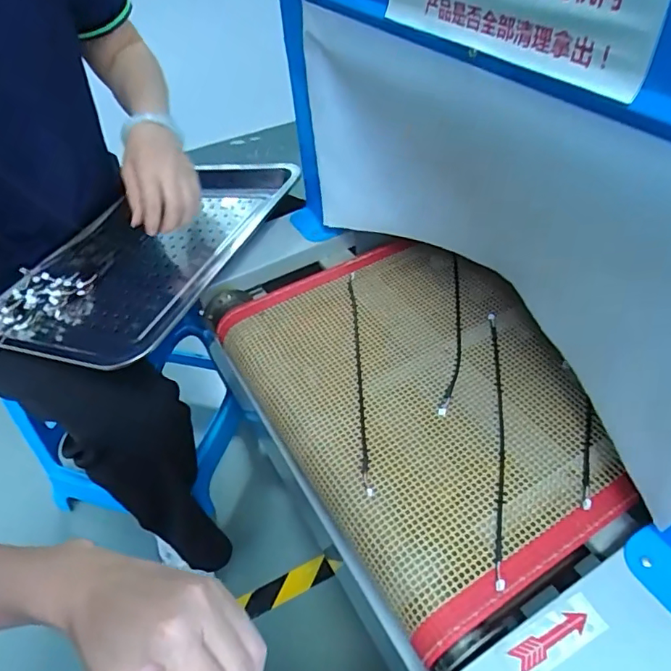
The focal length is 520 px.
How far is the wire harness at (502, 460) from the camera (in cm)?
46.5
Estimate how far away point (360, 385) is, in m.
0.521
